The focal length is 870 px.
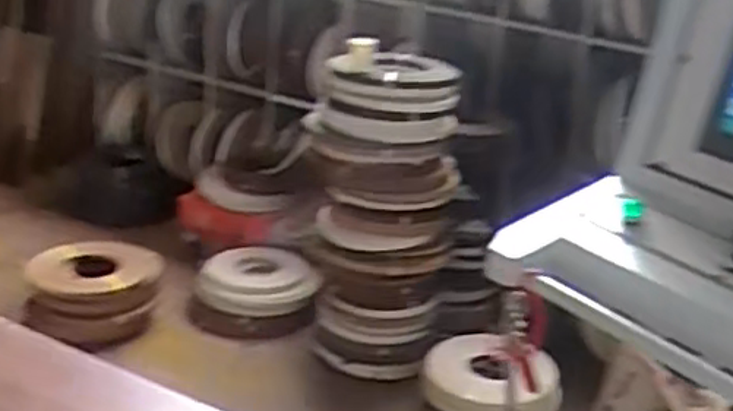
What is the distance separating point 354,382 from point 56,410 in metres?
1.82

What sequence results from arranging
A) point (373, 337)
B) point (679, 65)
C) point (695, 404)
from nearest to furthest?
point (679, 65)
point (695, 404)
point (373, 337)

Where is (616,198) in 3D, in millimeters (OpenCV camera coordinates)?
(326, -10, 1110)

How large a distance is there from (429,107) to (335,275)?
0.65m

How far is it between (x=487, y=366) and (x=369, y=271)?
0.50 meters

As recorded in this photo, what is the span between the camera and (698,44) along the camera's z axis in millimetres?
1142

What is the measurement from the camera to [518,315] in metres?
1.05

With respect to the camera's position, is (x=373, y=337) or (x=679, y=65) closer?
(x=679, y=65)

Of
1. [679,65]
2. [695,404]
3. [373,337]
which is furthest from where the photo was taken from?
[373,337]

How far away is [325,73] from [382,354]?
94.9 cm

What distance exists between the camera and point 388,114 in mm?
2596

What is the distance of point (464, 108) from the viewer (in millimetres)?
2951

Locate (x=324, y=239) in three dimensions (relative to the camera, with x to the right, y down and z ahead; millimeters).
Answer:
(-136, 113, 2940)

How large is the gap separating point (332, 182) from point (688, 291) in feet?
6.52

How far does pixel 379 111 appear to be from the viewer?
2.63m

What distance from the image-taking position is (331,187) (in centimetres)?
283.2

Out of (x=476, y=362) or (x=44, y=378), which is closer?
(x=44, y=378)

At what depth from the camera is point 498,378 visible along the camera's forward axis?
2603 millimetres

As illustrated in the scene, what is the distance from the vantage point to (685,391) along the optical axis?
2.62m

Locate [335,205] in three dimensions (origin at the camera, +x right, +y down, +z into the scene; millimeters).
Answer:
(-96, 1, 2913)

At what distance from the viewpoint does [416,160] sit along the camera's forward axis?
2797 mm

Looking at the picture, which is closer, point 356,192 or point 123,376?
point 123,376

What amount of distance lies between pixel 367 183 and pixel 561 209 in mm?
1697
